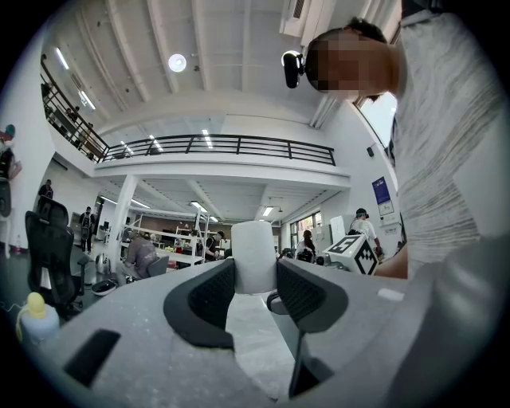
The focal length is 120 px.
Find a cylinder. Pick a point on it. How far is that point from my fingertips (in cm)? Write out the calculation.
Where the fingertips would meet: at (264, 256), depth ≈ 11.0 cm
Cylinder: at (253, 252), depth ≈ 10.7 cm
Forward = object depth - fingertip depth = 10.7 - 11.0 = -0.3 cm
Right of the fingertips ≈ -1.0 cm
Down from the fingertips ≈ -0.6 cm
Total distance = √(forward² + right² + down²) = √((-0.3)² + (-1.0)² + (-0.6)²) = 1.2 cm
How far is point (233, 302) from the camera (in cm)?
66.0
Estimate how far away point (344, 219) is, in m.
2.299
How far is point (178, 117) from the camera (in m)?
3.083
